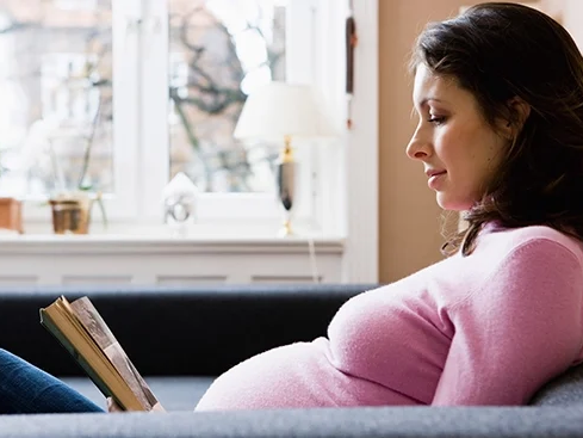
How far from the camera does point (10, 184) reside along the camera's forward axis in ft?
12.5

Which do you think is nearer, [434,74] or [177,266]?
[434,74]

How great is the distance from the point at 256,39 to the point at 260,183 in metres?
0.49

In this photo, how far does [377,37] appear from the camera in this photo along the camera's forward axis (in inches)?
137

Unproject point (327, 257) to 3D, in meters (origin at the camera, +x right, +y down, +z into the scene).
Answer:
(0.11, 0.12, 3.51)

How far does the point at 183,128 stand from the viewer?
12.6ft

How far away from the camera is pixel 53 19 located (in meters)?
3.83

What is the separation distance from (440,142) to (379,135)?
2051 mm

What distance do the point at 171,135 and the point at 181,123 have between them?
6cm

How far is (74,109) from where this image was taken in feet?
12.6

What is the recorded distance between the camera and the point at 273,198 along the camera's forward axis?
3.84 meters

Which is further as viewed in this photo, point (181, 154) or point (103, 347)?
point (181, 154)

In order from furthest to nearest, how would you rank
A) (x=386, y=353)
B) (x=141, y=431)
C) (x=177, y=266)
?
(x=177, y=266), (x=386, y=353), (x=141, y=431)

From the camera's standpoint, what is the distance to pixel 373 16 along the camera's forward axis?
3.47 m

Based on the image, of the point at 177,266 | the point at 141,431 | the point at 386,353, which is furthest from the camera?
the point at 177,266

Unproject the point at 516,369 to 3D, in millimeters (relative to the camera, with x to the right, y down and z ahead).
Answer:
(256, 170, 1278)

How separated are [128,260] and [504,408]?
8.29ft

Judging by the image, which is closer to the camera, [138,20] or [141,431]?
[141,431]

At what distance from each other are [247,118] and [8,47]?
95 centimetres

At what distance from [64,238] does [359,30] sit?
112cm

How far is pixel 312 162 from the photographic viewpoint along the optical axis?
379cm

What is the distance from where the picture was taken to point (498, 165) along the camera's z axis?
57.2 inches

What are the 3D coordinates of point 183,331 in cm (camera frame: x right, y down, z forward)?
(-26, 27, 267)
